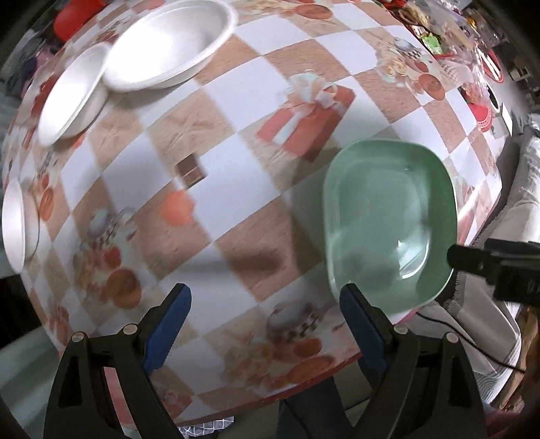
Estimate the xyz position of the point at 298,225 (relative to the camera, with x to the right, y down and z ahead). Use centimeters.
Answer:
(4.9, -0.5, 31.0)

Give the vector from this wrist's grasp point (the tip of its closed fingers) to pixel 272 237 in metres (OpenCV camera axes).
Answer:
(0.009, -0.022, 0.180)

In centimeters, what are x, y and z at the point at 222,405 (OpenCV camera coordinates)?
(-9.9, 40.2, 34.2)

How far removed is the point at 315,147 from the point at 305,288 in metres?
0.222

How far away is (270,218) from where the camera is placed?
31.0cm

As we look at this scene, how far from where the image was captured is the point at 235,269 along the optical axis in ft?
1.029

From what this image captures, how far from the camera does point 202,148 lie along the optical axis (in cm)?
30.7

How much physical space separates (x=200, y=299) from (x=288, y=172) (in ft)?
0.807

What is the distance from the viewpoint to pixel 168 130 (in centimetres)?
30.6

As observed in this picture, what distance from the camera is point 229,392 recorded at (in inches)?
13.32

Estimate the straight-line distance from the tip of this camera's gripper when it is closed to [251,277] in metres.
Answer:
0.189

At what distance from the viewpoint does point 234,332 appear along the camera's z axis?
0.323 metres

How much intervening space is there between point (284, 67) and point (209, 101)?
15.0 cm

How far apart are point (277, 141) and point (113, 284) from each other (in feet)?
1.302

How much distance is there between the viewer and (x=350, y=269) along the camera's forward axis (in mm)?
309

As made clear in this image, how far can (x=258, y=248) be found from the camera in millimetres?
312

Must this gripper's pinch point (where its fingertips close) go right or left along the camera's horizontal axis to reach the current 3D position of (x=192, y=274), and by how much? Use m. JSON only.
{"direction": "left", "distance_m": 0.117}

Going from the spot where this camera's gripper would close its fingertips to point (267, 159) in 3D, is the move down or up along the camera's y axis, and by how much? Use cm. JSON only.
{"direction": "up", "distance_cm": 14.2}

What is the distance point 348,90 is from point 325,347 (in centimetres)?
46.6

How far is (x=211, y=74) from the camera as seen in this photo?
0.297 metres

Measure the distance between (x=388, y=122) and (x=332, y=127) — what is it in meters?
0.117

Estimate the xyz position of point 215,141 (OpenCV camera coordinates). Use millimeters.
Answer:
(-80, -140, 306)
